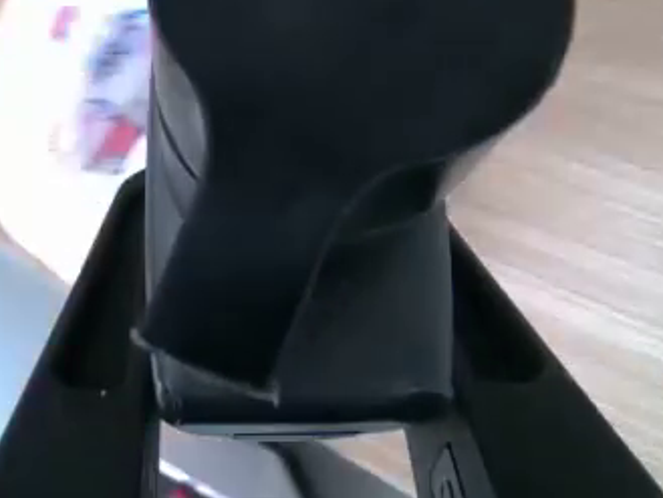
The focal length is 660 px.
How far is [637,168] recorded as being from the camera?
38.8 cm

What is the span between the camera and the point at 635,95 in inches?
15.62

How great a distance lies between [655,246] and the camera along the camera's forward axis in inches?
14.85

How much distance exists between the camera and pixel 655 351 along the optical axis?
0.37 m

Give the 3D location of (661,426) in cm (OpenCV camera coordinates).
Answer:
(15.7, 8.6, 35.8)

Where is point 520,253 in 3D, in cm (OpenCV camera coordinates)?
(10.3, 0.1, 39.3)

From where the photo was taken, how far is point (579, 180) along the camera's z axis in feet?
1.29

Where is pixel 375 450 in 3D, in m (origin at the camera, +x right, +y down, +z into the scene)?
(0.022, 0.109, 0.374)

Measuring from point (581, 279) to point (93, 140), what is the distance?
33.4cm

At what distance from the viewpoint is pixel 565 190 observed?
0.39 meters

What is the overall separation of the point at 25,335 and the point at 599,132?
118.7cm

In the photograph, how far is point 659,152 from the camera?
38.7 cm

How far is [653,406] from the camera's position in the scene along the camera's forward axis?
0.36 metres

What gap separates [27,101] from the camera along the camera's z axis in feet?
1.46
